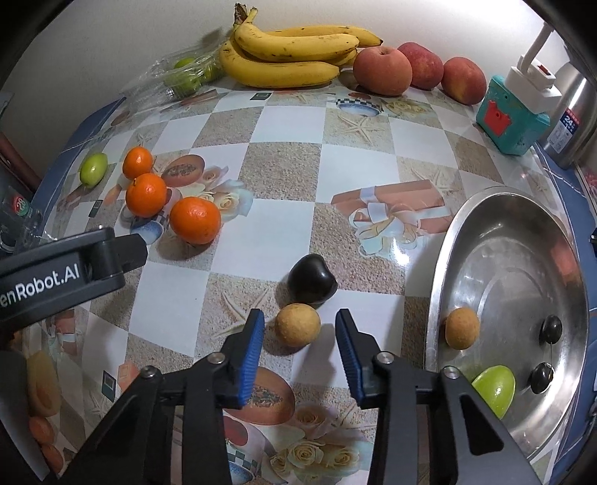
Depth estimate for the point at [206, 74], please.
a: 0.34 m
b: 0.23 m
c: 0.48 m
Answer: b
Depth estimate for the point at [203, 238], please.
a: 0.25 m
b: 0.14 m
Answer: b
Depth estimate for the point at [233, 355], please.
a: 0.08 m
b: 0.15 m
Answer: a
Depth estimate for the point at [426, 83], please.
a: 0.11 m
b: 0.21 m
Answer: b
